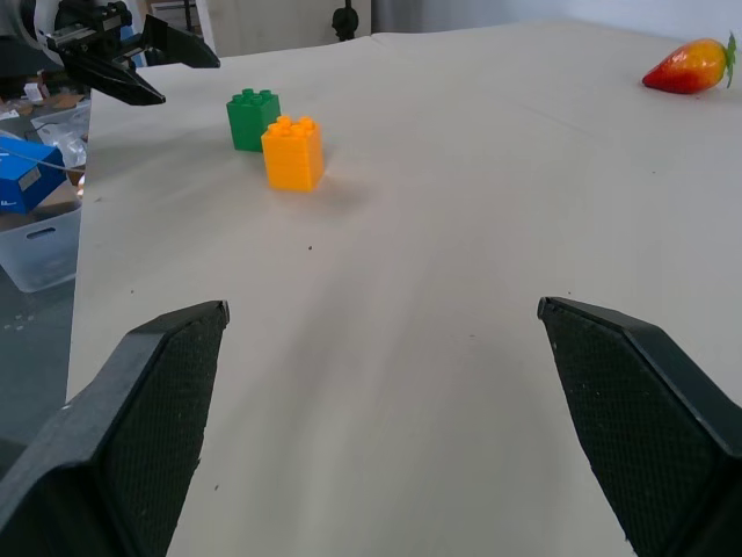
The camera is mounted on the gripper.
Not the length, the width: how wide is the orange-yellow cube at <292, 144>?
a) 4.0cm b) 5.9cm
a
What's the depth of the orange-yellow cube at <292, 144> in this frame?
a) 113.9cm b) 58.7cm c) 15.6cm d) 30.3cm
d
